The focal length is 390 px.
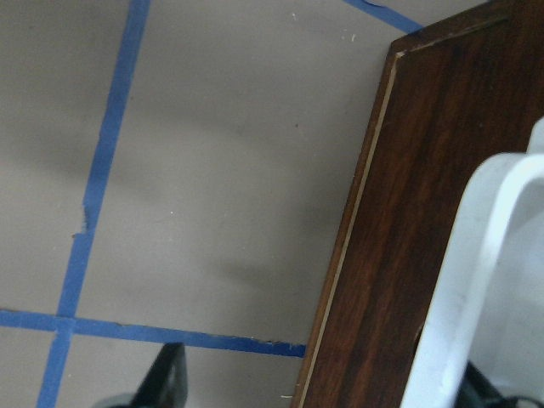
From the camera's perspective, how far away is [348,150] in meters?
0.276

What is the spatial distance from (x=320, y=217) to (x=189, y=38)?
14.2 cm

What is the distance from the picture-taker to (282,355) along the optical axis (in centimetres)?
28.1

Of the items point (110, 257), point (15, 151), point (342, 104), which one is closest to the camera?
point (15, 151)

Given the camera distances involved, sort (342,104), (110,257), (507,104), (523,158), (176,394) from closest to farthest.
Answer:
(523,158) → (176,394) → (507,104) → (110,257) → (342,104)

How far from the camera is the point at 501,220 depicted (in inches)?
4.20

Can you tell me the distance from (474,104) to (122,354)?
9.61 inches

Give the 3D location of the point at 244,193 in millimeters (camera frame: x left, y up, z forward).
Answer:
(21, 5, 254)

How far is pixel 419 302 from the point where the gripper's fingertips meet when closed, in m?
0.073

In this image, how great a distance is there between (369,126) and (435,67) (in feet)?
0.198

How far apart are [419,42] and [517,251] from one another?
0.154 meters

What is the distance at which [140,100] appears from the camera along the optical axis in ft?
0.737

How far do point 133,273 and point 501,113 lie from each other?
0.701ft

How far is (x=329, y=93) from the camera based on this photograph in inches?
10.41

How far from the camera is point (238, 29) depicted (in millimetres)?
238

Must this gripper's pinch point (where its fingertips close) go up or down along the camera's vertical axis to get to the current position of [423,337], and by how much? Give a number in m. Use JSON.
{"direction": "up", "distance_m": 0.020}

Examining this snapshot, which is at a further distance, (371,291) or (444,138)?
(371,291)

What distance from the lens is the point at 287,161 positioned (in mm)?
261

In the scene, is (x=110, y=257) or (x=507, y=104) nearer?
(x=507, y=104)

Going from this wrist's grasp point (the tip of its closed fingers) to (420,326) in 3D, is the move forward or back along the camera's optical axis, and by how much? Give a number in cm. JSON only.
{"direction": "forward", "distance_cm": 3.6}

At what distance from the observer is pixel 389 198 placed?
23.9 cm

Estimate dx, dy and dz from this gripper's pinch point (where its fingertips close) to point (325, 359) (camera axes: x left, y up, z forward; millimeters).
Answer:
(-22, -46, 103)

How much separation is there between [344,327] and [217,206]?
11.2 cm

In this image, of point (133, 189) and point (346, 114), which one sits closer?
point (133, 189)

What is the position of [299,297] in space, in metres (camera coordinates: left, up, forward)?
(-0.016, -0.068, 0.278)

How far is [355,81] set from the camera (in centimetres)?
27.0

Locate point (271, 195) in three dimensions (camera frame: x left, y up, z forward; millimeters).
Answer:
(3, 4, 260)
